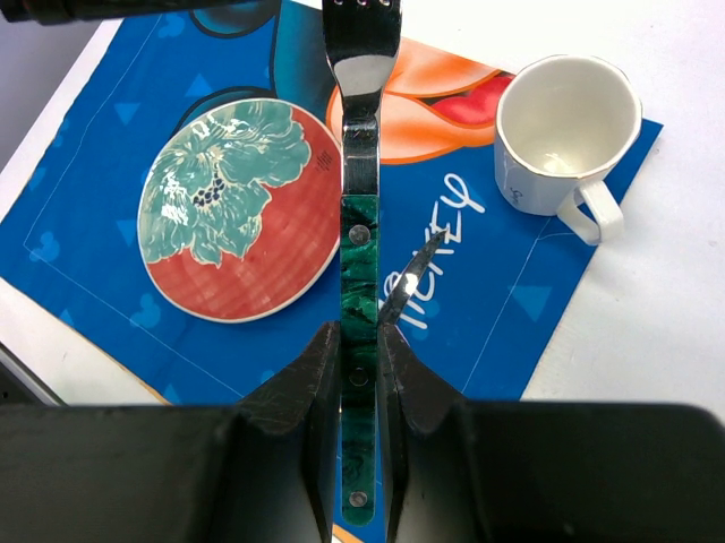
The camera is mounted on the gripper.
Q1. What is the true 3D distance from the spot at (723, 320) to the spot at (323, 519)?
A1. ~36.2 cm

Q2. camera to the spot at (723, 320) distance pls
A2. That's 32.5 cm.

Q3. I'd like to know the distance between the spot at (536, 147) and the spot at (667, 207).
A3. Roughly 11.4 cm in a straight line.

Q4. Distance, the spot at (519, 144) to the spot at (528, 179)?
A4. ~6.0 cm

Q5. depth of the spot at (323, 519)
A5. Maybe 9.1 cm.

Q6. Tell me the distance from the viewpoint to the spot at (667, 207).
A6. That's 35.0 cm.

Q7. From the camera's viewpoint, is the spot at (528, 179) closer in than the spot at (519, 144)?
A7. Yes.

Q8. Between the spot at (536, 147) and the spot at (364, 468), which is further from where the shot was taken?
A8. The spot at (536, 147) is the farther one.

